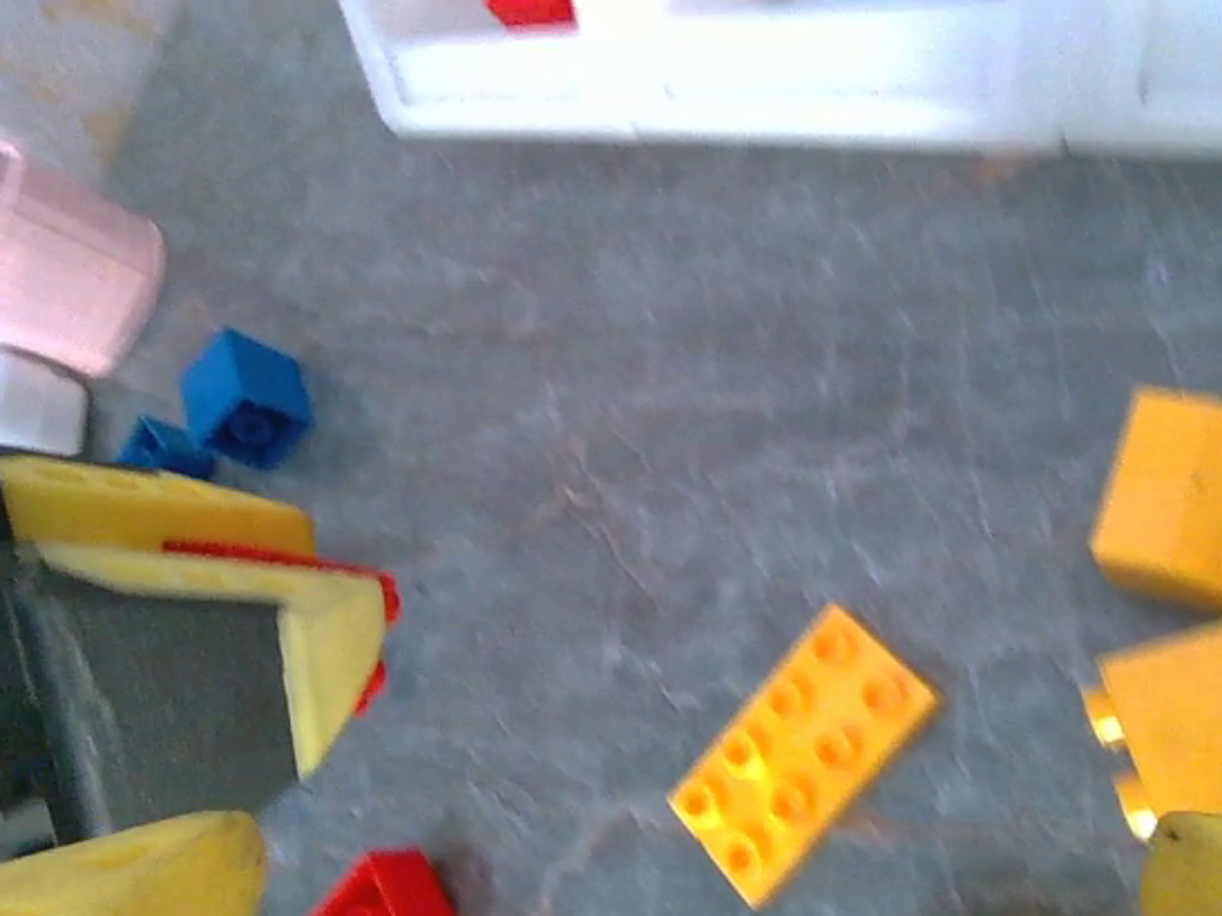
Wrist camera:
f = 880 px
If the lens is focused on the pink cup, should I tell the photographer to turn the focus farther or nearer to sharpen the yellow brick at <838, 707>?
nearer
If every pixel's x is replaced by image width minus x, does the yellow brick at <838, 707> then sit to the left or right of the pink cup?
left
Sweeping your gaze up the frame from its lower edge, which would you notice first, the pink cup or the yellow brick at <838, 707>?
the yellow brick
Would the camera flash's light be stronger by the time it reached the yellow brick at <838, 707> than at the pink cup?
yes
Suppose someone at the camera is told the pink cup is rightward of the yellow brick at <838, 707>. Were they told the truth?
no
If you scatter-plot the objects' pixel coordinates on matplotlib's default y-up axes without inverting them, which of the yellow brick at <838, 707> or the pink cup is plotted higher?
the yellow brick
